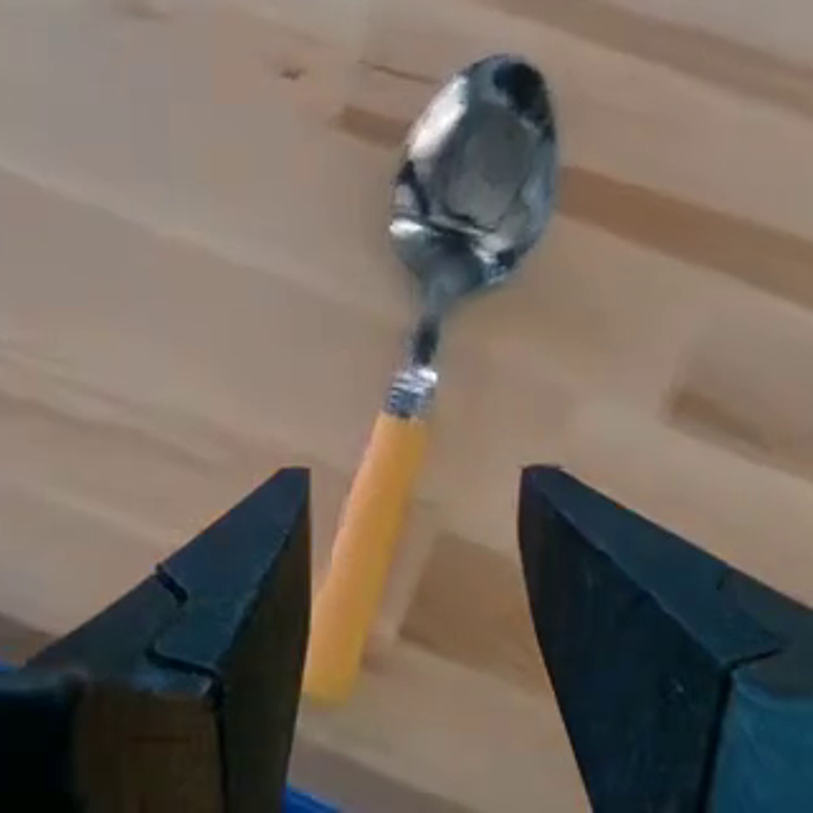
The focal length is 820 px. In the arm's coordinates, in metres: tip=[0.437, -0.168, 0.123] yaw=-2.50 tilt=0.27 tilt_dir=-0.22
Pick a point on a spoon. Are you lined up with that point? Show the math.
Spoon: at (474, 183)
Where the gripper would land: (466, 358)
Error right in the picture ≈ 0.001 m
Error up in the picture ≈ 0.047 m
Picture right, in the arm's axes = (cos(yaw), sin(yaw)) = (cos(-2.50), sin(-2.50)) = (-0.801, -0.598)
Picture up, in the arm's axes = (-sin(yaw), cos(yaw)) = (0.598, -0.801)
Move = error right · picture right + error up · picture up = 0.001 · (-0.801, -0.598) + 0.047 · (0.598, -0.801) = (0.027, -0.038) m
Goal = tip + move = (0.437, -0.168) + (0.027, -0.038) = (0.464, -0.206) m
Length of the move = √(0.027² + (-0.038)²) = 0.047 m
Lined up (within 0.02 m)? 0.047 ≥ 0.02, so no
